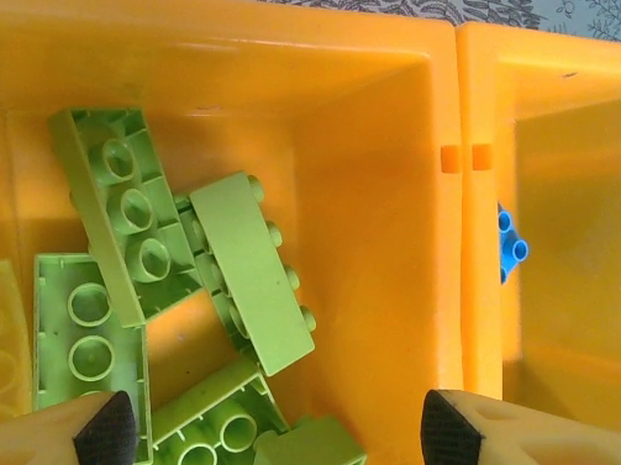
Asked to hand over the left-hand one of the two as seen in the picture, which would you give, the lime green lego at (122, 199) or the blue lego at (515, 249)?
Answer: the lime green lego
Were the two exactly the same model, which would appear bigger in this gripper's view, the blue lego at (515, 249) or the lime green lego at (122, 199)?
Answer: the lime green lego
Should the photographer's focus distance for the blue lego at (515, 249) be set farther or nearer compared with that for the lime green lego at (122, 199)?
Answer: farther
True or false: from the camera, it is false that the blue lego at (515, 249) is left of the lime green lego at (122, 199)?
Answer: true
